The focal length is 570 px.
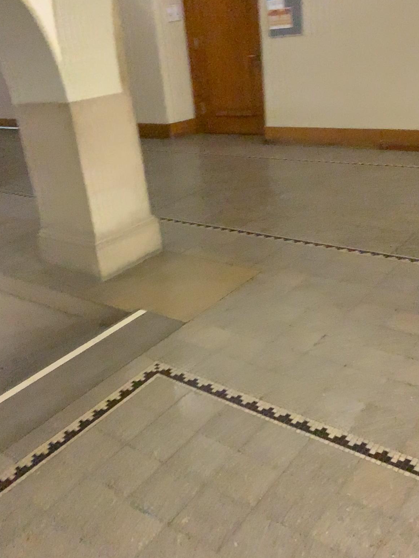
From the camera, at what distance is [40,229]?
13.3ft

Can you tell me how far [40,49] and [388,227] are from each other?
2607mm

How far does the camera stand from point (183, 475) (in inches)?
83.3

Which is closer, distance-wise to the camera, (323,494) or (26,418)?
(323,494)

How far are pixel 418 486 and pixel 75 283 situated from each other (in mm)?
2557

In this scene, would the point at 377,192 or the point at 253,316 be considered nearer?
the point at 253,316

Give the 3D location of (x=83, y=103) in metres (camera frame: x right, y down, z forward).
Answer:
(-0.76, -1.07, 3.41)

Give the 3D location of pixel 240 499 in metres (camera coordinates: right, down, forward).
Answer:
(0.10, 0.75, 1.98)

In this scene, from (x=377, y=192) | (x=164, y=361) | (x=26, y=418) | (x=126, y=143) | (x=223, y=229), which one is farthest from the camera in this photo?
(x=377, y=192)

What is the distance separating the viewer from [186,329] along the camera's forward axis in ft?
10.1

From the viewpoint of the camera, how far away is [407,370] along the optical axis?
2.55 m

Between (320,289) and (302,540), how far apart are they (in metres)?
1.72

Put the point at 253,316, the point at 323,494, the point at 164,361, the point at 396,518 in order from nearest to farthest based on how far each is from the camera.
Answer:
the point at 396,518 → the point at 323,494 → the point at 164,361 → the point at 253,316

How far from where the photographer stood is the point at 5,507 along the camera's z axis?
2.06 meters

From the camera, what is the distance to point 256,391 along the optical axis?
8.30 ft

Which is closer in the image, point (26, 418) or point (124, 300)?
point (26, 418)

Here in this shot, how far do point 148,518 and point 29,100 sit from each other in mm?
2609

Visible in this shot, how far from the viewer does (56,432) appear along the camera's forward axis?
2.41 metres

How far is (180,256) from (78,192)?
85 cm

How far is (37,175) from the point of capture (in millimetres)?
3788

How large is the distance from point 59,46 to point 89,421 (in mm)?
2106

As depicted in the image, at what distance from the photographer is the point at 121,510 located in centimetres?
200

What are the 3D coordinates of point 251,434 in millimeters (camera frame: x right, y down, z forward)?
(162, 610, 2281)
